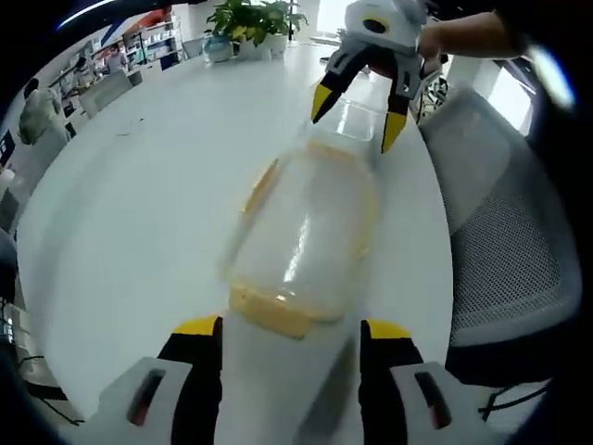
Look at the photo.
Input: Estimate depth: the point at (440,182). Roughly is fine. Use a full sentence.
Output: The distance from the camera to the point at (440,182) comes out to 28 centimeters.
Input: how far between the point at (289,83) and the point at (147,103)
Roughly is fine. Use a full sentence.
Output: The real-world distance between the point at (289,83) and the point at (147,103) is approximately 41 centimeters.
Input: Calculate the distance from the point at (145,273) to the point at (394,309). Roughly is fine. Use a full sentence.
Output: The Euclidean distance from the point at (145,273) to the point at (394,309) measures 23 centimeters.
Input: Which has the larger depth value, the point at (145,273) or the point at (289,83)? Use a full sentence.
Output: Between the point at (145,273) and the point at (289,83), the object deeper in the scene is the point at (289,83).
